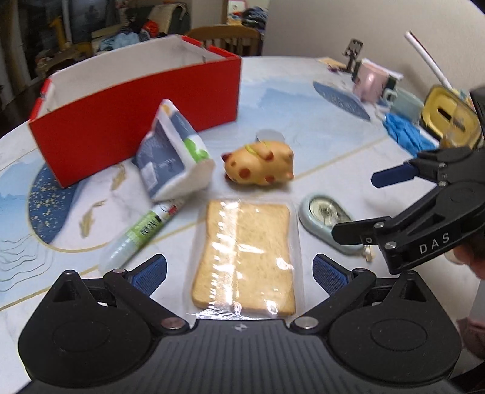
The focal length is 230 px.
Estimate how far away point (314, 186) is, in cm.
27.1
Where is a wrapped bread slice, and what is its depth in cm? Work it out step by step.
Position in the image: (245, 258)
Opposite edges: (201, 254), (290, 261)
Span in the image = sqrt((290 - 201)^2 + (261 - 254)^2) = 89 px
Physical span ≈ 7.3 cm
Distance from the camera = focal length * physical span / span in the image = 230 * 7.3 / 89 = 18.9 cm
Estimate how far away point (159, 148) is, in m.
0.235
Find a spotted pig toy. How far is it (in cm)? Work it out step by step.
Position in the image: (260, 165)
Opposite edges: (225, 170), (292, 158)
Span in the image = sqrt((292 - 225)^2 + (170 - 158)^2) = 68 px
Physical span ≈ 7.3 cm
Distance from the camera = focal length * physical span / span in the image = 230 * 7.3 / 68 = 24.7 cm
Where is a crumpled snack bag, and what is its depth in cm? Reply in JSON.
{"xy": [172, 151], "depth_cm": 21.7}
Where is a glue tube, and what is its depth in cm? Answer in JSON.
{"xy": [142, 233], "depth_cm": 19.5}
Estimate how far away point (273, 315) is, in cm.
15.6
